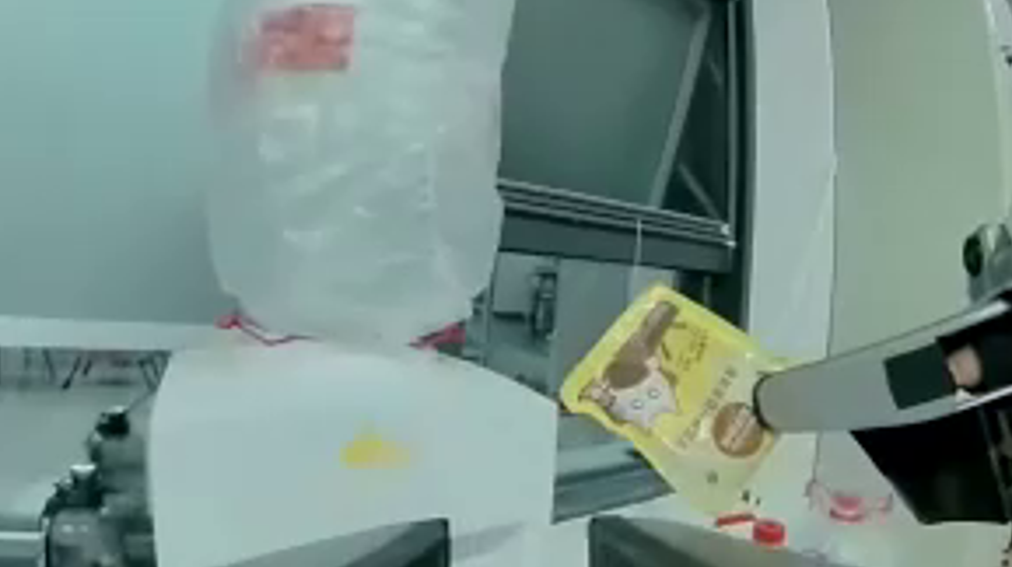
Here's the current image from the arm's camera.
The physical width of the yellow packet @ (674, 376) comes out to 9.0 centimetres.
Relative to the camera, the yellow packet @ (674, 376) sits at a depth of 23.0 centimetres.
